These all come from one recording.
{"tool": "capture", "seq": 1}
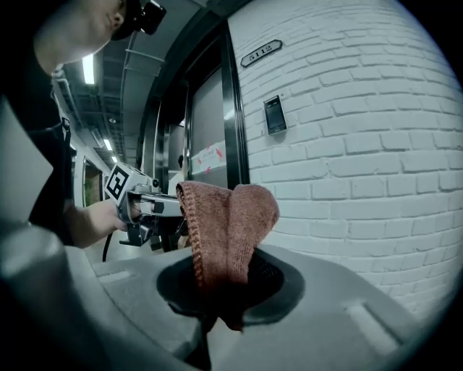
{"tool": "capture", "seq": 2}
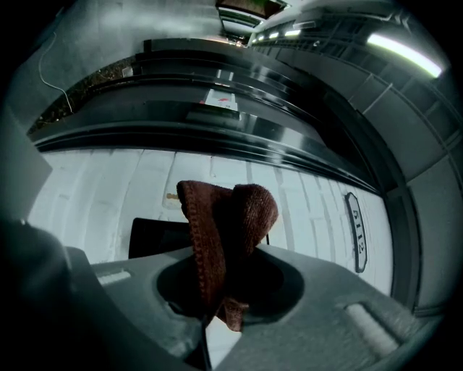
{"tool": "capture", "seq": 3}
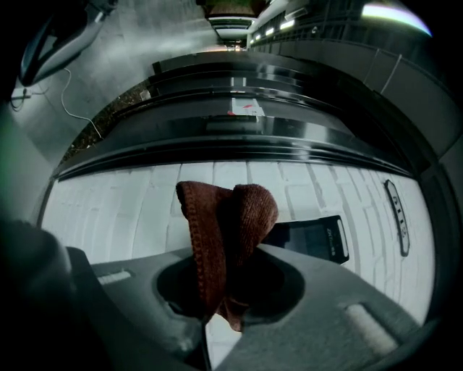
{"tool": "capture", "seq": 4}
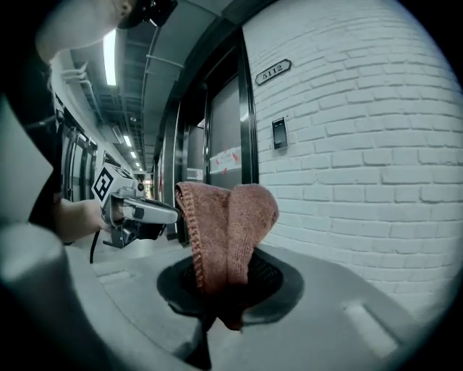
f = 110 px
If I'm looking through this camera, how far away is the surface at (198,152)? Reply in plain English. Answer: 2.276 metres.
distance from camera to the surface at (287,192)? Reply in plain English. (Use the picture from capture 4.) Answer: That's 0.487 metres.
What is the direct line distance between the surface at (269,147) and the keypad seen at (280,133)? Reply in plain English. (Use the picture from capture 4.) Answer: Best guess: 0.099 metres.
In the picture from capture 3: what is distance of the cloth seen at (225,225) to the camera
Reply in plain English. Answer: The camera is 0.084 metres from the cloth seen at (225,225).
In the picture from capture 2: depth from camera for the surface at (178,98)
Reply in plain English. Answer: About 0.575 metres.
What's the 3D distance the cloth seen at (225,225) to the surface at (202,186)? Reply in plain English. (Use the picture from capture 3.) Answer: I'd say 0.038 metres.
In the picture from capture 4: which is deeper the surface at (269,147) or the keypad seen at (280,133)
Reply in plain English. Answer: The surface at (269,147), it's more distant.
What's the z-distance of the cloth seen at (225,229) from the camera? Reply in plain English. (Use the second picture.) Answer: Approximately 0.083 metres.
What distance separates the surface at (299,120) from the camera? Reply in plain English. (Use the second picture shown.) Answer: Looks like 0.942 metres.
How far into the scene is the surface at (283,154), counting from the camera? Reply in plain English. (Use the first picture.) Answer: Approximately 0.368 metres.
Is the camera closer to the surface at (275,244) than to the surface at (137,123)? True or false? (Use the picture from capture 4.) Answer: True
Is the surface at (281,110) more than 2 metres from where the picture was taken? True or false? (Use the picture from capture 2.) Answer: False
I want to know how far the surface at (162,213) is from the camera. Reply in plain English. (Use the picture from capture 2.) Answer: About 0.127 metres from the camera.
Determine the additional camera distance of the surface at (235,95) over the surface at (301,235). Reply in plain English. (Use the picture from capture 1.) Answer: Approximately 0.141 metres.
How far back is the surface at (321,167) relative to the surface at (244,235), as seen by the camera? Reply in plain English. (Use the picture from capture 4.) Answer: The surface at (321,167) is farther by 0.302 metres.
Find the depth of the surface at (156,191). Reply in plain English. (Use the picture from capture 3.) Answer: Estimated at 0.173 metres.
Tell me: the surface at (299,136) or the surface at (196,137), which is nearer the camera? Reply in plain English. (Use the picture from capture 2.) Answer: The surface at (196,137), I think.
